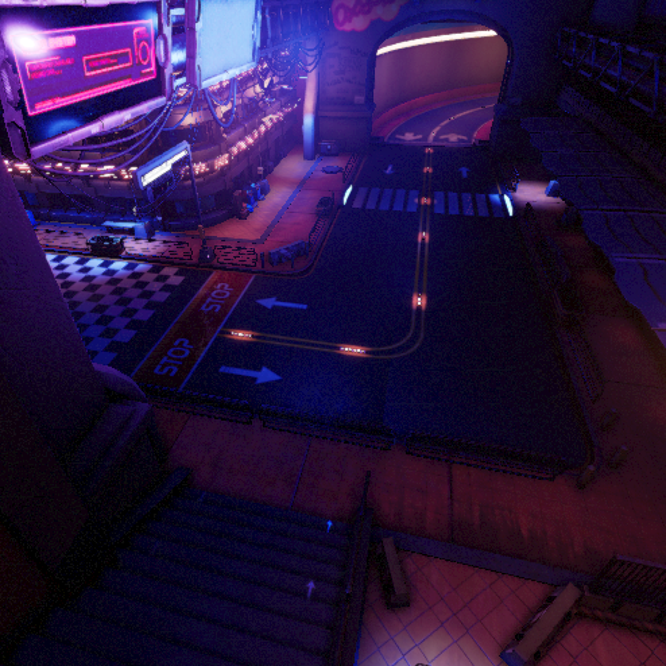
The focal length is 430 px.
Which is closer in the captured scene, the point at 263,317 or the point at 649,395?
the point at 649,395

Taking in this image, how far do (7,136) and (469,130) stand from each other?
5376 cm

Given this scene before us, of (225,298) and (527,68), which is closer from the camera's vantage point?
(225,298)

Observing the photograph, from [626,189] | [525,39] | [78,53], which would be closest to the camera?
[78,53]

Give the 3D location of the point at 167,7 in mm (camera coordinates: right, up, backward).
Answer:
(-5168, 10125, -12749)

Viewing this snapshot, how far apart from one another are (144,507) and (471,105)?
224 feet

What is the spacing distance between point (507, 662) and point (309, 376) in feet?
37.4

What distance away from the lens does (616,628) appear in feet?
39.2

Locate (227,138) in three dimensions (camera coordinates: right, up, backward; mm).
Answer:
(-7725, 14045, -30138)

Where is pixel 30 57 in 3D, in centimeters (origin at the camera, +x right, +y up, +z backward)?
(-653, 593, -860)

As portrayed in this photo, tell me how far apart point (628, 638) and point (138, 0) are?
2120 cm

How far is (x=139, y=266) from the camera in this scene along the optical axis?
26.7 m

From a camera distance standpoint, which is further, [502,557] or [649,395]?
[649,395]

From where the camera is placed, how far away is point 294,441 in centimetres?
1620

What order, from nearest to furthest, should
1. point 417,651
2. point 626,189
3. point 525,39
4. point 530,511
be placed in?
point 417,651 < point 530,511 < point 626,189 < point 525,39

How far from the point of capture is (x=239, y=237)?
2948 centimetres

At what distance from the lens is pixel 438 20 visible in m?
42.3

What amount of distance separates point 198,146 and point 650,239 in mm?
25169

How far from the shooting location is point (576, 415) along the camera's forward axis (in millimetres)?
17854

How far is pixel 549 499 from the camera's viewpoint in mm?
14778

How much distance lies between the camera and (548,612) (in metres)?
11.3

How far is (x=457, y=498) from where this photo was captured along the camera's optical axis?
48.1 ft

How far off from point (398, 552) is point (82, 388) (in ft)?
32.9
